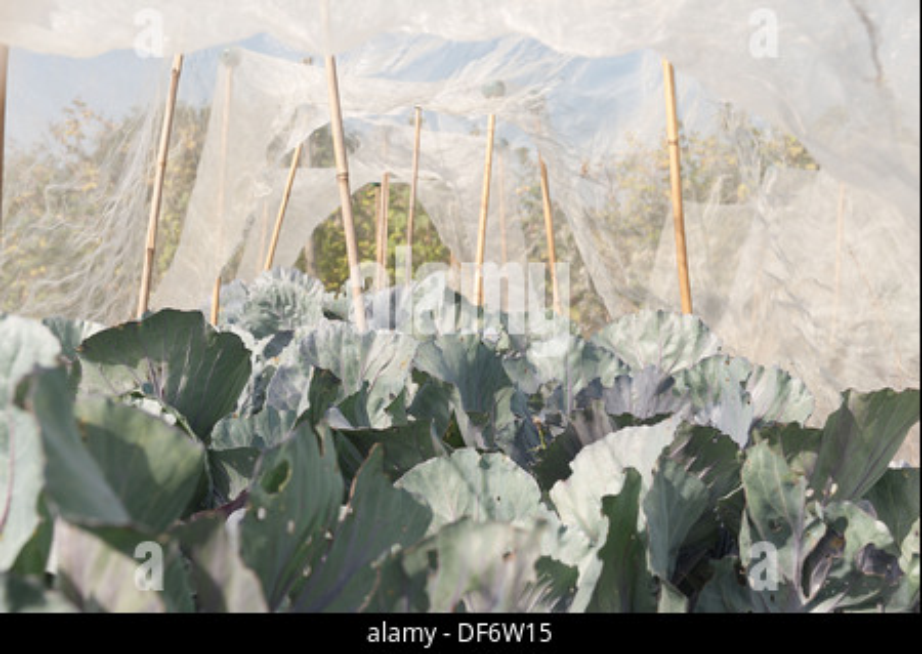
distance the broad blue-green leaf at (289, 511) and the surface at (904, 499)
I'd say 3.9 feet.

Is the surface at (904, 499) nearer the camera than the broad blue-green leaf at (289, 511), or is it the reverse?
The broad blue-green leaf at (289, 511) is nearer.

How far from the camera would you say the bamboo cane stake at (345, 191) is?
Its depth is about 13.6 feet.

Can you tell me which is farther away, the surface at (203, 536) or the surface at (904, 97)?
Probably the surface at (904, 97).

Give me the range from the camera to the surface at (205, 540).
Approximately 6.7 feet.

